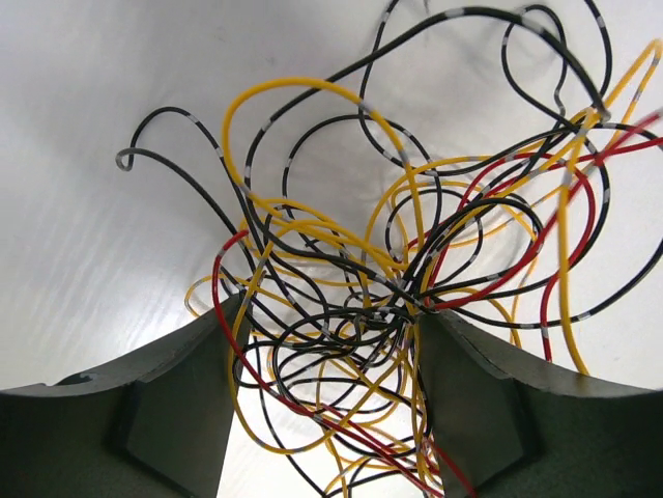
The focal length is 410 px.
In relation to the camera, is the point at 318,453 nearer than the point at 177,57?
No

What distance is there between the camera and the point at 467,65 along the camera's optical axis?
0.442 feet

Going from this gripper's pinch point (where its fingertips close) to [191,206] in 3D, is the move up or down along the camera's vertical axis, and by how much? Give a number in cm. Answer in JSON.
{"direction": "up", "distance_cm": 3.4}

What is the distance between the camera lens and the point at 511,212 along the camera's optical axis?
0.535ft

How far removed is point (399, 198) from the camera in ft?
0.502

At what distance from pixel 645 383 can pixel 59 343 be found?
0.999 ft

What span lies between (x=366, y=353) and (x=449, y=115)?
9.8 cm

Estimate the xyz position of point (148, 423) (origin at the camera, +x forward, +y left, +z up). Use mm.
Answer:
(70, 32, -29)

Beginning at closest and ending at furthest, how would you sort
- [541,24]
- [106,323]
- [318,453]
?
[541,24] → [106,323] → [318,453]

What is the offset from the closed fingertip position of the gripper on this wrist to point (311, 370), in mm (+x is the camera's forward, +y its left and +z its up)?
(36, 9, -35)

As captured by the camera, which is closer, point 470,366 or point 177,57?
point 470,366

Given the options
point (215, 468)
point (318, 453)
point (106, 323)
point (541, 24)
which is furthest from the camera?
point (318, 453)

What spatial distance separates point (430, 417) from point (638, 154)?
0.136 metres

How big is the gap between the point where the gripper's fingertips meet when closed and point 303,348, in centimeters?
2.7

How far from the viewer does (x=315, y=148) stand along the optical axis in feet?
0.457

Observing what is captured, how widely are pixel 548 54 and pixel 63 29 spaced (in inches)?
5.93

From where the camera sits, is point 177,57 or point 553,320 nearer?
point 177,57

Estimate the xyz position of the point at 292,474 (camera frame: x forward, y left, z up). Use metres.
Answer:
(0.221, 0.023, -0.120)

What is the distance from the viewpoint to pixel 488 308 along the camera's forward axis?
188 mm

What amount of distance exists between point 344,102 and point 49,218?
0.106 metres

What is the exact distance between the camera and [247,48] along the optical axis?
0.399ft

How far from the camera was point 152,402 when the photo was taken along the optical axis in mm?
71

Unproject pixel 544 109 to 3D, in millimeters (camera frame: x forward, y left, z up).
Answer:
(146, -76, 53)

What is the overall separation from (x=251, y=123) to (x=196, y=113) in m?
0.017

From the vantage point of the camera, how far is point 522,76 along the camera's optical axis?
0.458ft

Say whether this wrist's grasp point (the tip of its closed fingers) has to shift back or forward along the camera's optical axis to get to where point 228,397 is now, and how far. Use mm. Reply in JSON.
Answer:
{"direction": "back", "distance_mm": 29}

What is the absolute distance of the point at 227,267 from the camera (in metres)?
0.155
